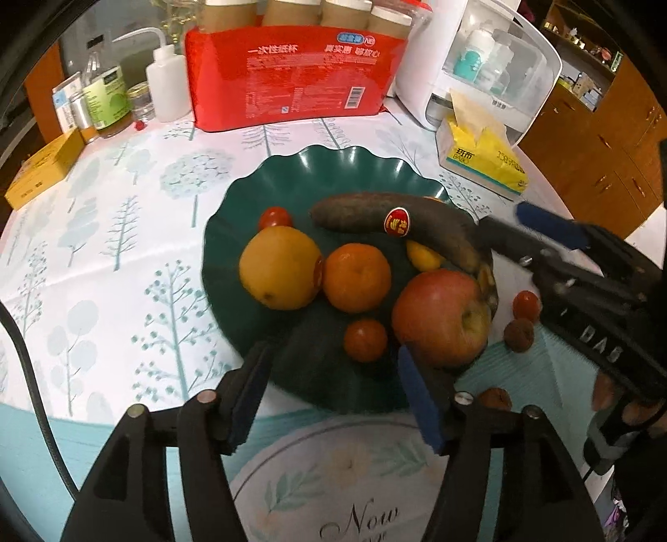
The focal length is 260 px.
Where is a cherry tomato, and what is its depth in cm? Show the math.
Location: (274, 215)
Endpoints: (259, 219), (289, 215)
Span in the image = √((289 - 259)² + (219 - 215)²) = 30 px
Actual span ≈ 2.3 cm
Depth = focal length × actual span / span in the image = 260 × 2.3 / 30 = 19.9 cm
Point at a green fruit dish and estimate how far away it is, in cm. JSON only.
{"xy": [313, 367], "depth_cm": 15.2}
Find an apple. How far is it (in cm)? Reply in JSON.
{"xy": [441, 315], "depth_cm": 13.2}
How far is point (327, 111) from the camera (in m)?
0.301
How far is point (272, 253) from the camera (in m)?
0.140
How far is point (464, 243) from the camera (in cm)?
14.5
